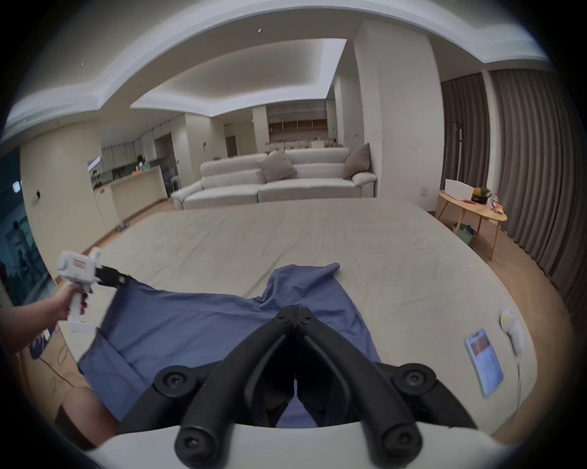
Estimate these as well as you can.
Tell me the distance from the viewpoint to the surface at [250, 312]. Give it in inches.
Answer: 13.3 inches.
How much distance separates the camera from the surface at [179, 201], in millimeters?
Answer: 2085 millimeters.
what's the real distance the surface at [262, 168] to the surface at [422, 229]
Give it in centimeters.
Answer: 209.5 centimeters.
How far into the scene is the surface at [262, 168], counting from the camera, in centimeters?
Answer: 223.4 centimeters.
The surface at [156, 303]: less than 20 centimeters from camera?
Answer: No.
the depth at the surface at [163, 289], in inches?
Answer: 15.9 inches.
